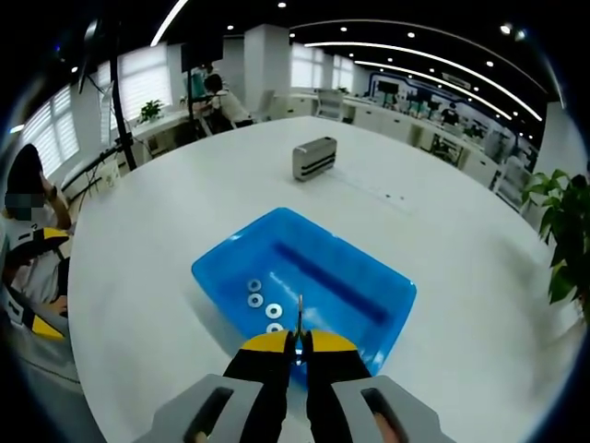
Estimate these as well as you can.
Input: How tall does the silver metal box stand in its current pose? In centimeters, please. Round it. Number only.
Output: 7
